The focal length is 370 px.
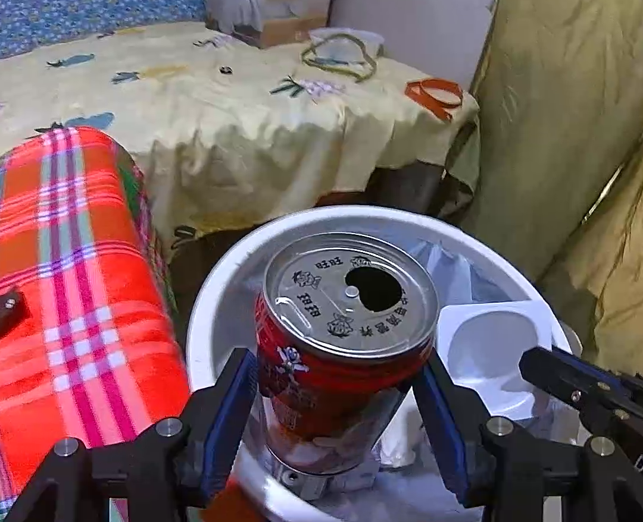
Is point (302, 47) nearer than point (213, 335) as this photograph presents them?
No

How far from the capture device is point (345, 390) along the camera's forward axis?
0.088 metres

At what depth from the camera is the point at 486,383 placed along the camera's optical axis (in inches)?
6.52

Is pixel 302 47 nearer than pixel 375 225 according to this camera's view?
No

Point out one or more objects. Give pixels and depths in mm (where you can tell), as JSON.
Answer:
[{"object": "yellow-green curtain", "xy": [639, 81]}, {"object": "red-green plaid cloth", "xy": [73, 271], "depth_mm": 191}, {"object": "cup", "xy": [490, 349], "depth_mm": 167}, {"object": "yellow sheet", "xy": [234, 111], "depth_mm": 568}, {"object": "white trash bin", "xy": [216, 314], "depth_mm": 191}, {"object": "red drink can", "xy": [341, 349], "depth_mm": 83}]

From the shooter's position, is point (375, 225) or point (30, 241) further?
point (375, 225)

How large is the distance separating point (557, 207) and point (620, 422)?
2.828ft

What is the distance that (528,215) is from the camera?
83.5 centimetres

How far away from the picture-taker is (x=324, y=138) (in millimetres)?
630

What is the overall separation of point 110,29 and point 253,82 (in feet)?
2.742

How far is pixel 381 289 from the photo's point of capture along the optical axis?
10.2 centimetres

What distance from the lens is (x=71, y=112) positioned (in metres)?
0.529

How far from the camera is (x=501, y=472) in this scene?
5.9cm

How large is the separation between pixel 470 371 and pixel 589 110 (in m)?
0.805

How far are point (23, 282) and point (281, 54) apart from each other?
3.253 feet

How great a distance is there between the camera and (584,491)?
5.0 centimetres

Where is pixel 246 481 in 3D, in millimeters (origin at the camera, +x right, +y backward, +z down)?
(-32, -129, 90)

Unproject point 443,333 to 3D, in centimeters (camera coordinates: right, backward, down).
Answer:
(5.6, -16.1, 3.4)
